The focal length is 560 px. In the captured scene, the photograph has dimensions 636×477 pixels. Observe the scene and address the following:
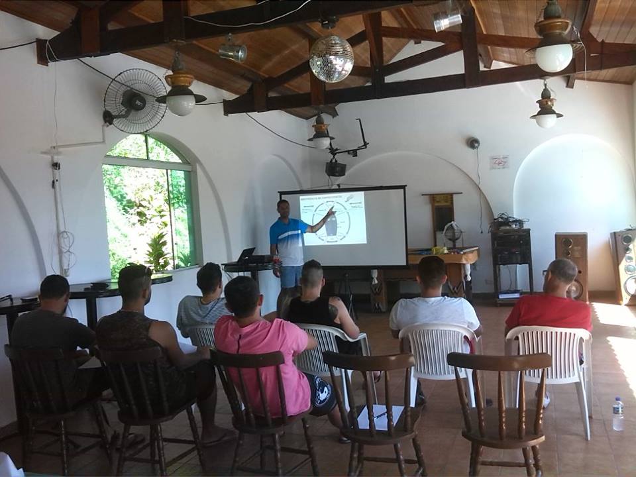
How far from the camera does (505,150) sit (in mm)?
8141

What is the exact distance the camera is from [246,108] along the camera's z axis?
21.5 ft

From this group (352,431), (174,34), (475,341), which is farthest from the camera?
(174,34)

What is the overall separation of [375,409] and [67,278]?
2.75 metres

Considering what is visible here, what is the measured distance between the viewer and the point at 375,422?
9.29 ft

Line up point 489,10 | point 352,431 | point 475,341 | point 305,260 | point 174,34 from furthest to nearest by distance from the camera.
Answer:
point 305,260
point 489,10
point 174,34
point 475,341
point 352,431

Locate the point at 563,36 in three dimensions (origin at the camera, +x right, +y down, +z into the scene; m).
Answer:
(1.63, -1.34, 3.70)

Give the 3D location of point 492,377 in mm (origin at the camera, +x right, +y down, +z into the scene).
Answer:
(1396, 1115, 4453)

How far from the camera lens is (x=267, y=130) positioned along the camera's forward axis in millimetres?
7691

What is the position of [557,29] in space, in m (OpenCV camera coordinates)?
(1.56, -1.37, 3.64)

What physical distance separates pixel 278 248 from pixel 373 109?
3211mm

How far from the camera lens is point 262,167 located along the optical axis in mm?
7688

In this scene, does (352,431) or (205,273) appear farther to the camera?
(205,273)

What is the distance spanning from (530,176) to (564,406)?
199 inches

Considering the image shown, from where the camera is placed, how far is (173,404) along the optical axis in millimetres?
2930

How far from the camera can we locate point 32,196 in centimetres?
411

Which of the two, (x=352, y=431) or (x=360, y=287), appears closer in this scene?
(x=352, y=431)

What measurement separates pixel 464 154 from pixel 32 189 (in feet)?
20.0

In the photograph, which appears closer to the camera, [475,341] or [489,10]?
[475,341]

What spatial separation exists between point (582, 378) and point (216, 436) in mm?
2190

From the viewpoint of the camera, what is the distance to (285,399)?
269cm

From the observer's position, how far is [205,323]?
11.7 ft

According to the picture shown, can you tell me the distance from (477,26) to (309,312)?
198 inches
